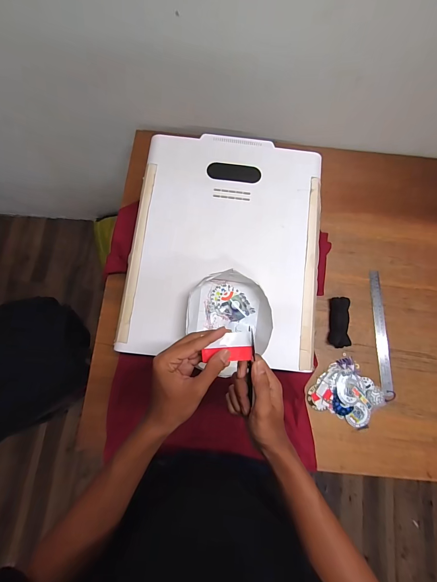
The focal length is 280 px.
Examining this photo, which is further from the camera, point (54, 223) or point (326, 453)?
point (54, 223)

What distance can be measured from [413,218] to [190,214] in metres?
0.656

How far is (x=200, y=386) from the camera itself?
36.5 centimetres

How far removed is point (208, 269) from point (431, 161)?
0.819 m

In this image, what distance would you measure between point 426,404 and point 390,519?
43.66 inches

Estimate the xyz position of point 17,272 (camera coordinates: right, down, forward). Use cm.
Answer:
(-113.5, -10.6, 160.9)

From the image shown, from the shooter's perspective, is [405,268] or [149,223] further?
[405,268]

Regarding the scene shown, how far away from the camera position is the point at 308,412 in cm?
70.8

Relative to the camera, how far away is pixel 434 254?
79.7cm

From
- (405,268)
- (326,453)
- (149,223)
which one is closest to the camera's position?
(149,223)

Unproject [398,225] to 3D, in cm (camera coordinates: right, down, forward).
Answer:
(51.8, -18.9, 81.9)

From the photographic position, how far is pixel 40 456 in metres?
1.367

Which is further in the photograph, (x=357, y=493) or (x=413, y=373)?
(x=357, y=493)

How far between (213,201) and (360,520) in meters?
1.646

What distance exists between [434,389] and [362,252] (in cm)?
39.7

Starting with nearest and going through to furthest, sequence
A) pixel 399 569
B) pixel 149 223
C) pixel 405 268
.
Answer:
pixel 149 223
pixel 405 268
pixel 399 569

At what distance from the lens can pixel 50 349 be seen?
1.088 metres

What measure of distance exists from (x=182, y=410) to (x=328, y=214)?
0.706m

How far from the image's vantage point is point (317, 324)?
766 millimetres

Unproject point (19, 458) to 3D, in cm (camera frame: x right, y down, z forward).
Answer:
(-94.8, 79.8, 135.7)

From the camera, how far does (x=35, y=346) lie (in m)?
1.061

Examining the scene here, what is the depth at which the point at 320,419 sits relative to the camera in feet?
2.317

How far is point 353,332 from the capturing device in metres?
0.755
